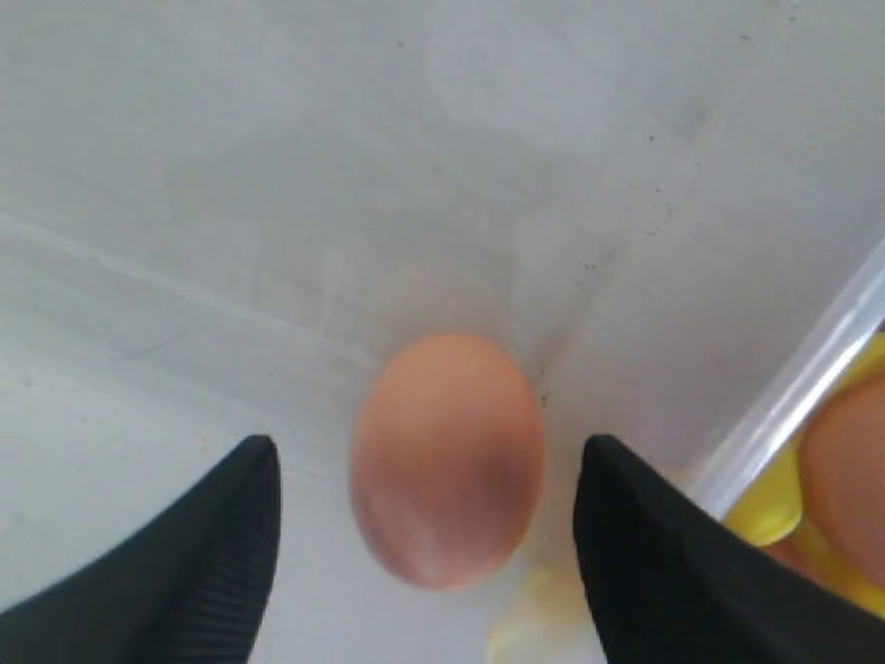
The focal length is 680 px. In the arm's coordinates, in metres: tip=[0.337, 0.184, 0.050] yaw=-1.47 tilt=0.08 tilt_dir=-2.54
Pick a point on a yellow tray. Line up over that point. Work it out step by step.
Yellow tray: at (775, 505)
Spot straight below the gripper: (436, 483)
Error right in the picture ≈ 0.065 m
Error up in the picture ≈ -0.008 m
Picture right, in the arm's axes = (cos(yaw), sin(yaw)) = (cos(-1.47), sin(-1.47)) = (0.101, -0.995)
Picture up, in the arm's axes = (-sin(yaw), cos(yaw)) = (0.995, 0.101)
Move = error right × picture right + error up × picture up = 0.065 × (0.101, -0.995) + (-0.008) × (0.995, 0.101) = (-0.001, -0.065) m
Target = tip + move = (0.337, 0.184) + (-0.001, -0.065) = (0.336, 0.119) m
Distance to move = √((-0.001)² + (-0.065)²) = 0.065 m
Lined up to begin with (within 0.02 m)? 0.065 ≥ 0.02, so no
